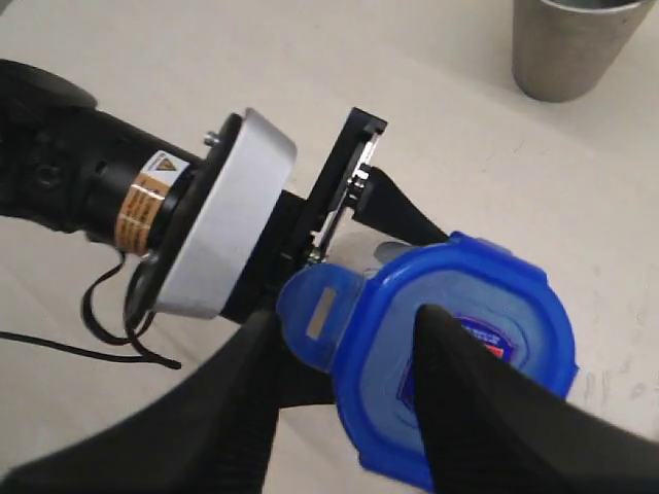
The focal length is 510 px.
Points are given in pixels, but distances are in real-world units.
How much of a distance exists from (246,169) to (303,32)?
292mm

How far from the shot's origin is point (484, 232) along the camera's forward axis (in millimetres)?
349

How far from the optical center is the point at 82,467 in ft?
0.181

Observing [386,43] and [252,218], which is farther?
[386,43]

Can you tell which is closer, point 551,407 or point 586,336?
point 551,407

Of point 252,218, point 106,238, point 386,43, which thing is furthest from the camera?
point 386,43

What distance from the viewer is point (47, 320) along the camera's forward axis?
41.1 cm

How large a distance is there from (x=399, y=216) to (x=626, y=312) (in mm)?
210

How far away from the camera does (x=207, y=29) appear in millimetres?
441

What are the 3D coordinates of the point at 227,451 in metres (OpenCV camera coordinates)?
(-0.013, 0.029, 0.067)

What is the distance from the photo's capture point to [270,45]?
0.423 metres

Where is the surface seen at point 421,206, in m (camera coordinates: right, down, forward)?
(0.067, -0.014, 0.363)

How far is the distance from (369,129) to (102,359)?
312 mm

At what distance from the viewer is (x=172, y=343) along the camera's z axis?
38.1 cm

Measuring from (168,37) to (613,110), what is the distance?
360 mm

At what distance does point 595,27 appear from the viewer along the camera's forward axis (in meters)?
0.262

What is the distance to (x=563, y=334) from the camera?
0.480 feet

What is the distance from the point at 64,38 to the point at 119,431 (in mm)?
507

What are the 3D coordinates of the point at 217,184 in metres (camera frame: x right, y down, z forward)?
(-0.035, -0.013, 0.159)

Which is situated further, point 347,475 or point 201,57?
point 201,57

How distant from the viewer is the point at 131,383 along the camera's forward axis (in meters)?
0.382

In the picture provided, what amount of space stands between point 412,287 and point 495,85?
278 millimetres

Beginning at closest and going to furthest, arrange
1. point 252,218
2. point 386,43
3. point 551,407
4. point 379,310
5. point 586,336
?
point 551,407, point 379,310, point 252,218, point 586,336, point 386,43
